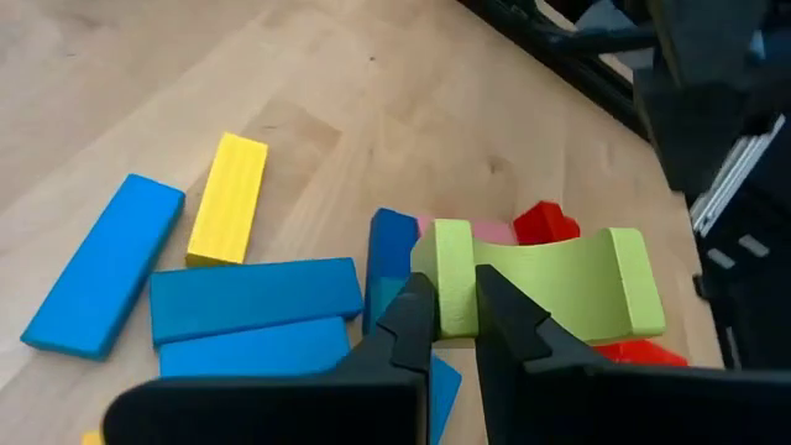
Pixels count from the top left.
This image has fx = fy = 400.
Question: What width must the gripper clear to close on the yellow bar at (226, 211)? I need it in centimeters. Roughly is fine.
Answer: Roughly 2 centimeters.

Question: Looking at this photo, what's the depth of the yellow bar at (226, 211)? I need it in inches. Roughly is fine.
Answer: About 7 inches from the camera.

